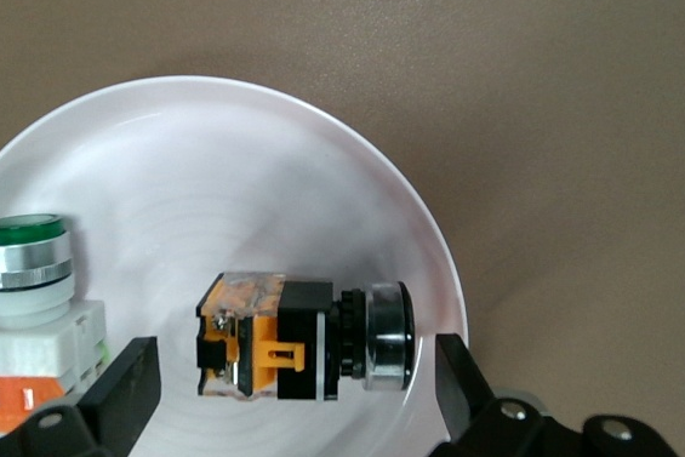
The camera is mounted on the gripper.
How far forward must the end effector still travel before its fingertips come level with the pink plate @ <240, 159>, in mm?
=> 13 millimeters
To point the jaws dead-on at the pink plate @ <240, 159>, how much should they move horizontally and vertically in the gripper's frame, in mm?
=> 20 millimeters to the left, 64 millimeters up
Let me know the depth of the orange switch @ <301, 341>. I need it in mm.
=> 146 millimeters
To aim at the orange switch @ <301, 341>, where should the TCP go, across and up or down, in mm?
=> 2 millimeters to the right, 9 millimeters up
